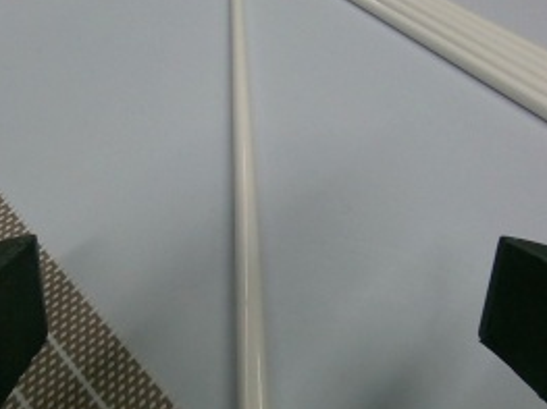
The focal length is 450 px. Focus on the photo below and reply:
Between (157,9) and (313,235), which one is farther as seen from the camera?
(157,9)

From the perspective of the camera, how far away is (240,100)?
0.522 feet

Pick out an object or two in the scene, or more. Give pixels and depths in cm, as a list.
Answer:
- single white stick (246, 229): 13.2 cm

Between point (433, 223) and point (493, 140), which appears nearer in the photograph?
point (433, 223)

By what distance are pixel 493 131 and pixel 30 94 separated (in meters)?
0.163

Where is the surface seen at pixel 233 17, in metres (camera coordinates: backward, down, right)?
(-0.183, -0.075, -0.016)

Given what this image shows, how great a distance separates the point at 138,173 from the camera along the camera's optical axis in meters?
0.137

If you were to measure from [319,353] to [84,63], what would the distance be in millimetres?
127

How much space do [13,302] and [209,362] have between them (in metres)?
0.053

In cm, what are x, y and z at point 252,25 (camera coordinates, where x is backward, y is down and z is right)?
(-18.3, -7.1, -0.9)

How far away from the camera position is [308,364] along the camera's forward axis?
11.4 cm

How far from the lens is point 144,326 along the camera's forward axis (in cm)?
11.2

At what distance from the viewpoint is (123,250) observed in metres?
0.122

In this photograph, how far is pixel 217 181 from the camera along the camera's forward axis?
140mm

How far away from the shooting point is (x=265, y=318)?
119 mm

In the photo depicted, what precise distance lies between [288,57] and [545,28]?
11.7 cm

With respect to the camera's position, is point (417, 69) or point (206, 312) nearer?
point (206, 312)

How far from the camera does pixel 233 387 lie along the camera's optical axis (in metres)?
0.108
